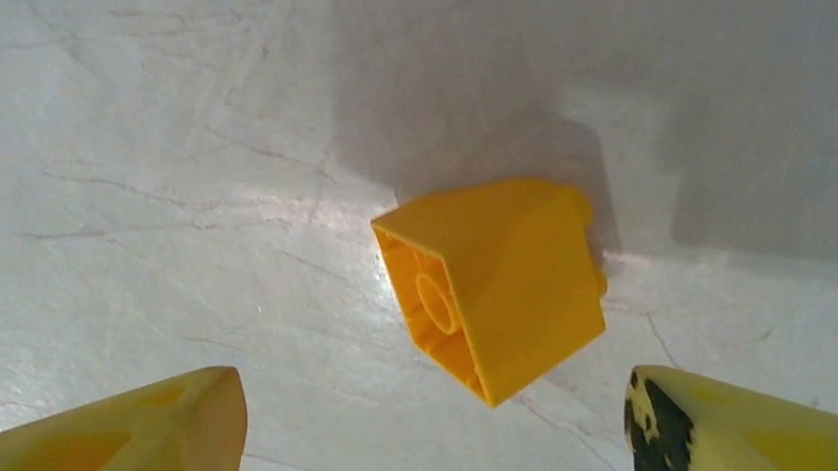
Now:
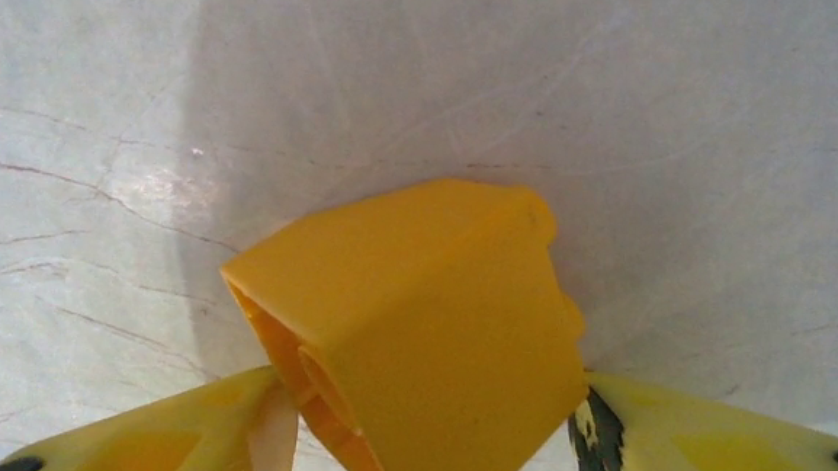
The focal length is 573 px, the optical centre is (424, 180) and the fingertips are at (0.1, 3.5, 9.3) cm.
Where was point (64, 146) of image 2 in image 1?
[301, 140]
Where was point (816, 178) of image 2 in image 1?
[819, 173]
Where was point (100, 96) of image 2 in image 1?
[328, 108]
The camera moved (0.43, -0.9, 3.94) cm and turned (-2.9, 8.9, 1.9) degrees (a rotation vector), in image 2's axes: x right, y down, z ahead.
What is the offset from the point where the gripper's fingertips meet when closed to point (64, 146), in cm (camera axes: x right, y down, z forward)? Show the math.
Same point in image 1: (301, 140)
Lens distortion: small
With the camera's turn undone = (301, 140) rotated by (2.9, -8.9, -1.9) degrees = (201, 114)
Disparity in x = 201 − 64 = 137 px
Pixels from centre = 201 − 424 = -223 px
Depth = (focal length × move right − pixels from centre × move ahead) ÷ disparity = (573 × 0.43 − (-223) × 3.94) ÷ 137 = (246.39 − (-878.62)) ÷ 137 = 1125.01 ÷ 137 = 8.2 cm
Right of the camera = (x − centre x) × depth ÷ focal length = (64 − 424) × 8.2 ÷ 573 = -5.2 cm
Down from the camera = (y − centre y) × depth ÷ focal length = (146 − 180) × 8.2 ÷ 573 = -0.5 cm
From the fingertips = (right, down, depth) − fingertips = (-5.2, -0.5, 8.2) − (0.1, 3.5, 9.3) = (-5.3, -4.0, -1.1) cm
Would the fingertips close on that exact spot? no
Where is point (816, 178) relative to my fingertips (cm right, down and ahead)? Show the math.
Same point in image 1: (819, 173)
Lens distortion: small
With the camera's turn undone = (819, 173) rotated by (2.9, -8.9, -1.9) degrees = (699, 135)
Disparity in x = 699 − 816 = -117 px
Pixels from centre = 699 − 424 = 275 px
Depth = (focal length × move right − pixels from centre × move ahead) ÷ disparity = (573 × 0.43 − 275 × 3.94) ÷ (-117) = (246.39 − 1083.5) ÷ (-117) = -837.11 ÷ (-117) = 7.2 cm
Right of the camera = (x − centre x) × depth ÷ focal length = (816 − 424) × 7.2 ÷ 573 = 4.9 cm
Down from the camera = (y − centre y) × depth ÷ focal length = (178 − 180) × 7.2 ÷ 573 = 0.0 cm
From the fingertips = (right, down, depth) − fingertips = (4.9, 0.0, 7.2) − (0.1, 3.5, 9.3) = (4.8, -3.5, -2.1) cm
Would the fingertips close on that exact spot? no
